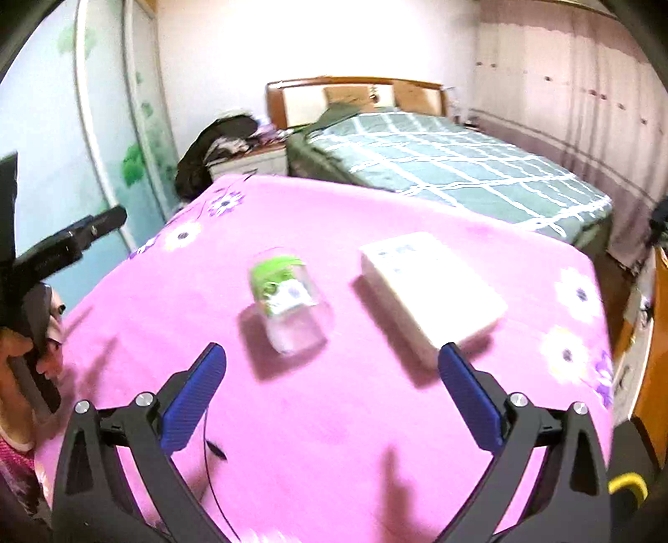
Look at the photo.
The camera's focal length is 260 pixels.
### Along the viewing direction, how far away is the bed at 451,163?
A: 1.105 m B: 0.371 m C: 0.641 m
A

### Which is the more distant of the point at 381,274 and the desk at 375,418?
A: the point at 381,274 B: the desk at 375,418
A

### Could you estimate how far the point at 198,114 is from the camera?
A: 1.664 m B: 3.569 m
A

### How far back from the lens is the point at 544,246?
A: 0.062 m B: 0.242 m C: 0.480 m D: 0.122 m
B

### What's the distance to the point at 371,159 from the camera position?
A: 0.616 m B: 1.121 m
B

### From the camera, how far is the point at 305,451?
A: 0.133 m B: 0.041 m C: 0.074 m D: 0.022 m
A

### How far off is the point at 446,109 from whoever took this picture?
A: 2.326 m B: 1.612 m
A

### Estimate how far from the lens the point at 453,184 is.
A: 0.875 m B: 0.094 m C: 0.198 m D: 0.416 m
A

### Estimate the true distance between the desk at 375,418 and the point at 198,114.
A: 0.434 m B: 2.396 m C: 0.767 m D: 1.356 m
B

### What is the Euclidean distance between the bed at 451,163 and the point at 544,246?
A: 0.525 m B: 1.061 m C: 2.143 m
B

